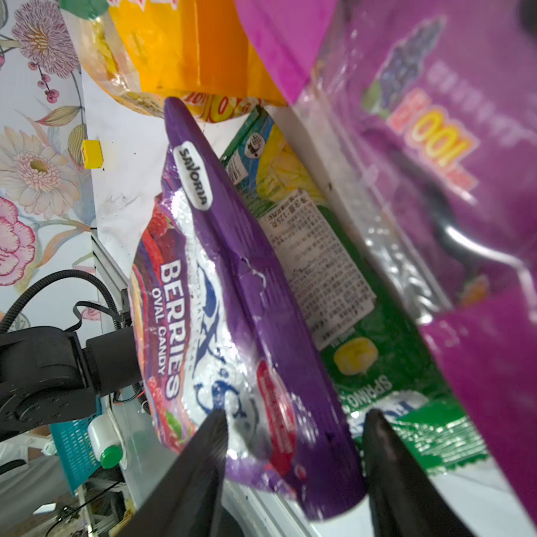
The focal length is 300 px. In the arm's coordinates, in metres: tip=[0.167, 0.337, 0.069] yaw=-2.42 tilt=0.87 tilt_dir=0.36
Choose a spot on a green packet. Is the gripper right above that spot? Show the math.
Green packet: pixel (381, 368)
Spot straight below the gripper: (288, 426)
Gap right in the picture ~ 0.010 m
Gap up in the picture ~ 0.008 m
Picture right, in the arm's axes = (cos(yaw), sin(yaw)) = (cos(-2.42), sin(-2.42)) = (-0.751, -0.661)
Picture up, in the arm's axes = (-sin(yaw), cos(yaw)) = (0.661, -0.751)
Move = gap right * picture right + gap up * picture up = 0.010 * (-0.751, -0.661) + 0.008 * (0.661, -0.751) = (-0.002, -0.013) m
New position = tip + move = (0.167, 0.337) + (-0.002, -0.013) = (0.165, 0.324) m
Length of the move = sqrt((-0.002)**2 + (-0.013)**2) = 0.013 m
Lined up (within 0.02 m)? 0.013 < 0.02, so yes
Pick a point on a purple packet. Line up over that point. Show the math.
Purple packet: pixel (223, 340)
Spot straight below the gripper: (288, 426)
Gap right in the picture ~ -0.021 m
Gap up in the picture ~ 0.023 m
Picture right, in the arm's axes = (cos(yaw), sin(yaw)) = (cos(-2.42), sin(-2.42)) = (-0.751, -0.661)
Picture up, in the arm's axes = (-sin(yaw), cos(yaw)) = (0.661, -0.751)
Move = gap right * picture right + gap up * picture up = -0.021 * (-0.751, -0.661) + 0.023 * (0.661, -0.751) = (0.031, -0.003) m
New position = tip + move = (0.167, 0.337) + (0.031, -0.003) = (0.198, 0.334) m
Length of the move = sqrt(0.031**2 + (-0.003)**2) = 0.031 m
Lined up already (within 0.02 m)? 0.031 >= 0.02, so no
